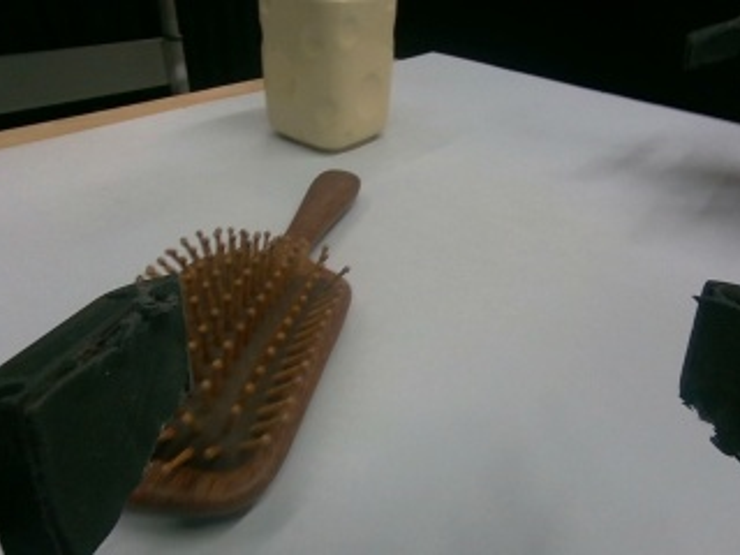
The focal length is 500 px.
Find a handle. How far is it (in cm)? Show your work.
Pixel: (331, 193)
Edges: (307, 196), (340, 216)
Size in pixels = √((340 - 307)² + (216 - 196)²) = 39 px
True size ≈ 2.3 cm
Distance = focal length · true size / size in pixels = 500 · 2.3 / 39 = 29.5 cm
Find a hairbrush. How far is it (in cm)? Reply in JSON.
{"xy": [267, 299], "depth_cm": 19.2}
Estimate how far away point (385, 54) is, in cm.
38.5
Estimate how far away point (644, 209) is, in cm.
35.6
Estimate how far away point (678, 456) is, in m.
0.188
